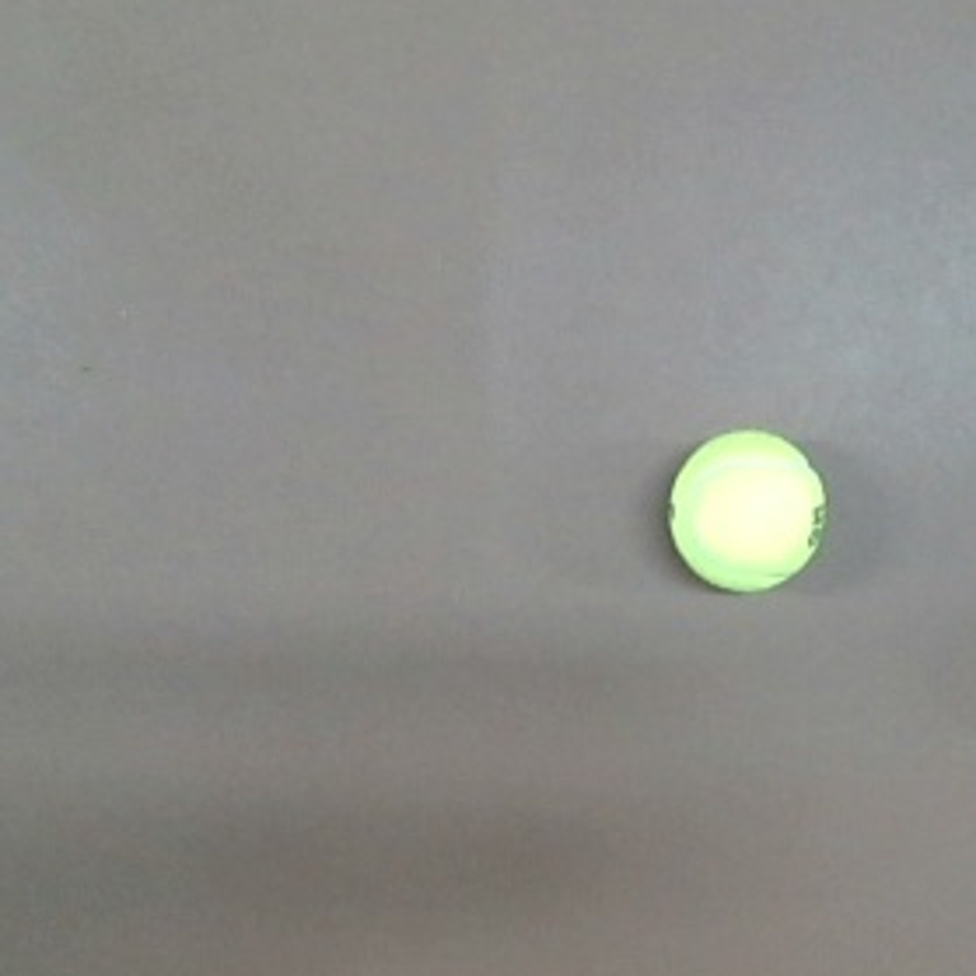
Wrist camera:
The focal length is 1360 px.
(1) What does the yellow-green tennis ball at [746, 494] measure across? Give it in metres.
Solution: 0.065
